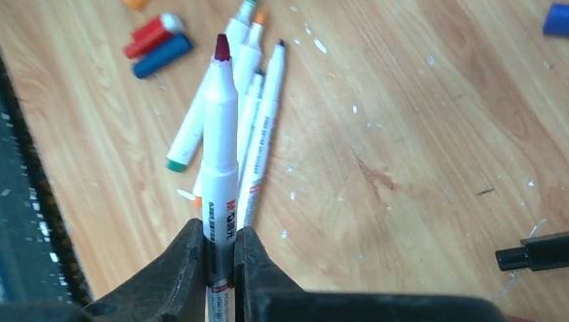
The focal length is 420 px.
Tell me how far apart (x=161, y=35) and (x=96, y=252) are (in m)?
0.150

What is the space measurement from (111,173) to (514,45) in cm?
23.3

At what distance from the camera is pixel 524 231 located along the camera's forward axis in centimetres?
18.7

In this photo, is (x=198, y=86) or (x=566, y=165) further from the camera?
(x=198, y=86)

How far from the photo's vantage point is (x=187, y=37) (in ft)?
0.819

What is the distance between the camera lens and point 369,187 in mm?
210

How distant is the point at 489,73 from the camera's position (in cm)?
19.5

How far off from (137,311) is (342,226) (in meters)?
0.155

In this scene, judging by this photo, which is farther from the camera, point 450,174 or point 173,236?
point 173,236

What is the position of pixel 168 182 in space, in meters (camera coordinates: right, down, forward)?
(-0.072, 0.013, 0.250)

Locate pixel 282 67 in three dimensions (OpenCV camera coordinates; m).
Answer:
(-0.002, -0.050, 0.224)

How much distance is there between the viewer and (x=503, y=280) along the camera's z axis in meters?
0.189

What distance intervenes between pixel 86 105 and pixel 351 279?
208 mm

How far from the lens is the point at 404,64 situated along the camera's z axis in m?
0.207

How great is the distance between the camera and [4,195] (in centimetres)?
30.3

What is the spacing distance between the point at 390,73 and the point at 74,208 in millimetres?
222

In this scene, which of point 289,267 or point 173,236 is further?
point 173,236

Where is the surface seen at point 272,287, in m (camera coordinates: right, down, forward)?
(-0.003, 0.027, 0.086)

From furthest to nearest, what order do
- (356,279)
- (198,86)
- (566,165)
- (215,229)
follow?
1. (198,86)
2. (356,279)
3. (566,165)
4. (215,229)

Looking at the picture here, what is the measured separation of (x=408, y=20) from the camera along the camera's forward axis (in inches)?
8.16

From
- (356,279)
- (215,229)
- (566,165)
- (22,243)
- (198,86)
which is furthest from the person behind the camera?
(22,243)

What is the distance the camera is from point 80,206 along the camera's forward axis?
0.275 metres

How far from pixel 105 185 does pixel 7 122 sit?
0.376 feet
